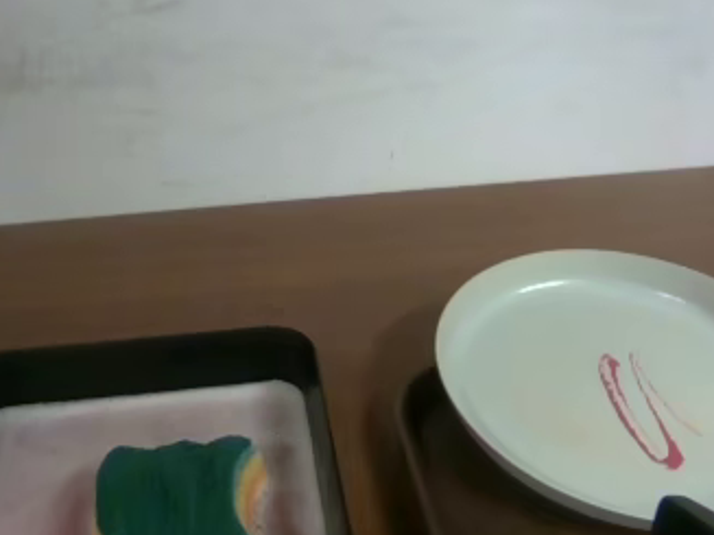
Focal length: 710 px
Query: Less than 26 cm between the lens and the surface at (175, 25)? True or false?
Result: false
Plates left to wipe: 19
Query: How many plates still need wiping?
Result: 19 plates
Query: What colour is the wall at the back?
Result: Whitish grey
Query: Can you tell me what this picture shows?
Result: A pale plate with a red mark rests on a dark tray on a brown wooden surface, next to another dark tray holding a folded green cloth-like item on a pinkish lining.
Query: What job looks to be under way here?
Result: Possibly cleaning a marked plate
